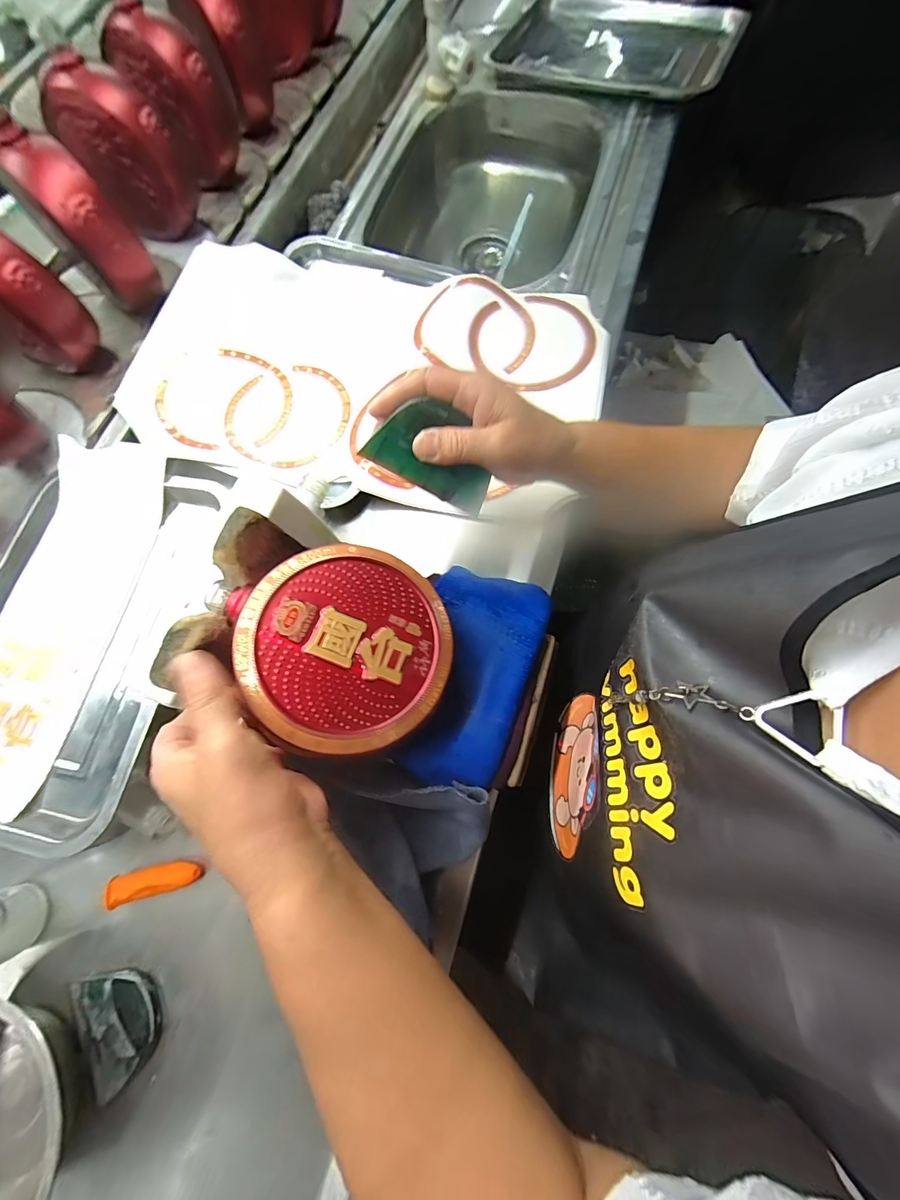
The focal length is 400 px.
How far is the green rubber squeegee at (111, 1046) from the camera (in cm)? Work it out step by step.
Endpoints: (108, 971), (108, 1104)
True size ≈ 9.9 cm
Size in pixels = 1104 − 971 = 133 px
Distance from the camera = focal length × true size ÷ size in pixels = 400 × 9.9 ÷ 133 = 29.8 cm
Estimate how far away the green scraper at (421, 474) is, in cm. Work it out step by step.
Endpoints: (373, 433), (486, 496)
True size ≈ 9.1 cm
Size in pixels = √((486 − 373)² + (496 − 433)²) = 129 px
Distance from the camera = focal length × true size ÷ size in pixels = 400 × 9.1 ÷ 129 = 28.2 cm
